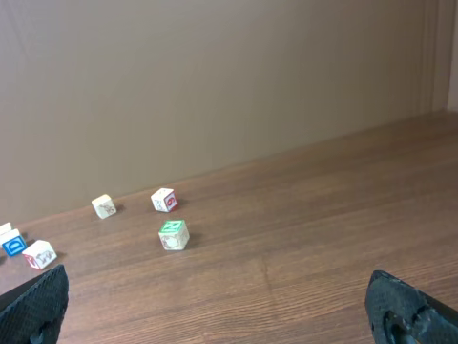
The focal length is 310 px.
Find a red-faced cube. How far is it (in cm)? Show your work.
Location: (164, 197)
Edges: (160, 189), (168, 211)
Apparent size = √((168 - 160)² + (211 - 189)²) = 23 px
True size ≈ 4.0 cm
Distance from the camera = focal length · true size / apparent size = 310 · 4.0 / 23 = 53.9 cm
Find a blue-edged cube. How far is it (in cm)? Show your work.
Location: (11, 239)
Edges: (7, 232), (18, 253)
Apparent size = √((18 - 7)² + (253 - 232)²) = 24 px
True size ≈ 3.9 cm
Distance from the camera = focal length · true size / apparent size = 310 · 3.9 / 24 = 50.4 cm
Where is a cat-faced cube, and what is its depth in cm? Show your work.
Location: (39, 253)
Edges: (28, 263), (50, 246)
Apparent size = √((50 - 28)² + (263 - 246)²) = 28 px
True size ≈ 3.9 cm
Distance from the camera = focal length · true size / apparent size = 310 · 3.9 / 28 = 43.2 cm
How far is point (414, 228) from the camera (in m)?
0.356
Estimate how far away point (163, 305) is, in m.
0.344
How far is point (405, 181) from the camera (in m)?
0.447
